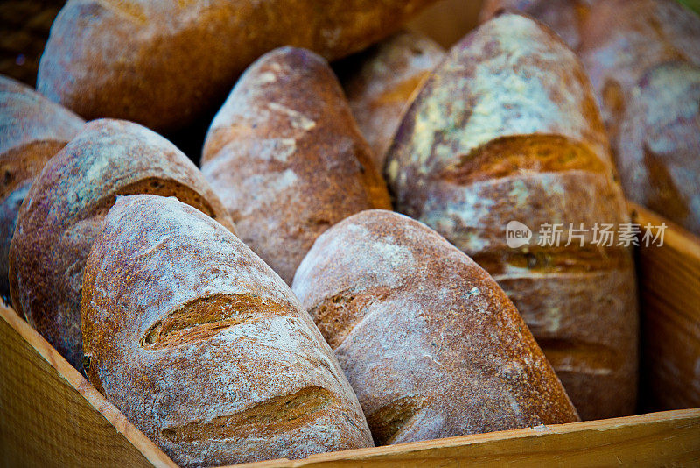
[INFO] camera depth of the round bread loaf at pixel <537, 188>: 560 mm
[INFO] width across the round bread loaf at pixel <537, 188>: 113 mm
